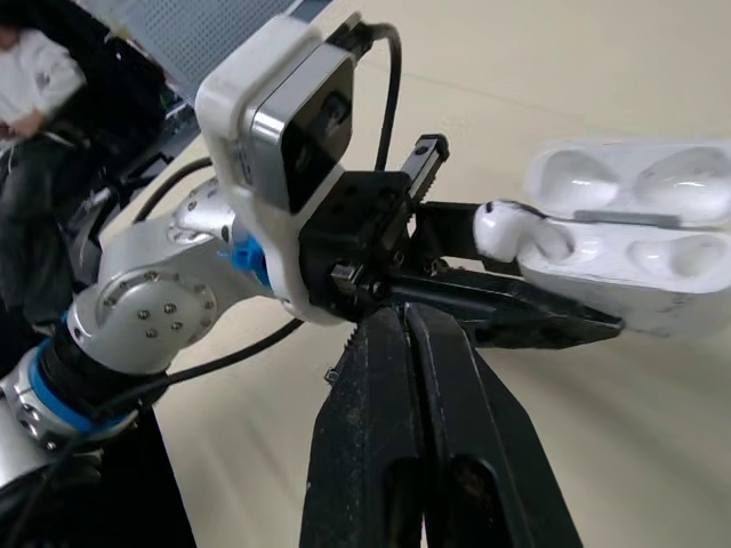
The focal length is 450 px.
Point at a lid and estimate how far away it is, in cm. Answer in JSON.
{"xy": [633, 182], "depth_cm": 12.0}
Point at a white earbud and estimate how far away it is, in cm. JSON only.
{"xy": [506, 225], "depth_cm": 12.4}
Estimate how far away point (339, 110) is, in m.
0.147
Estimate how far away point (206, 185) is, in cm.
21.5
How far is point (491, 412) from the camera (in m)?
0.064
